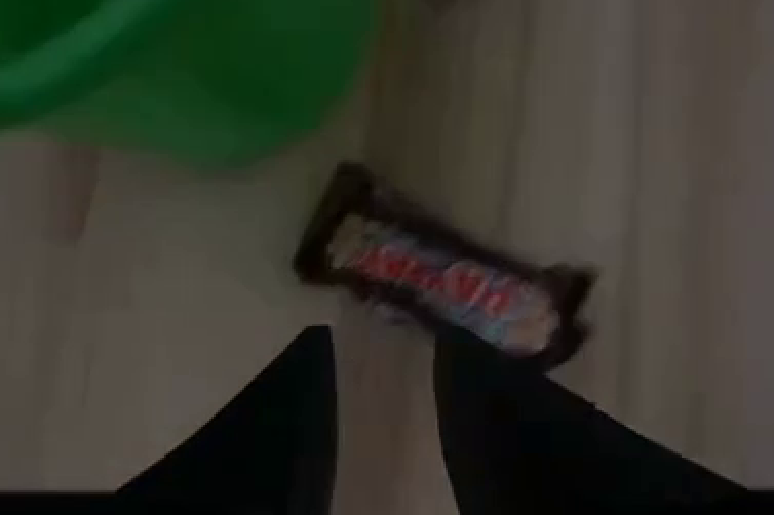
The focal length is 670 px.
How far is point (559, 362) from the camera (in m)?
0.202
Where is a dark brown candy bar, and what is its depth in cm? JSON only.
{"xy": [382, 249], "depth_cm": 22.5}
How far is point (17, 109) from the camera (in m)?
0.116
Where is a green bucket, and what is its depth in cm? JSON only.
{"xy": [122, 7], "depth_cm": 11.2}
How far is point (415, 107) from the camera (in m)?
0.231
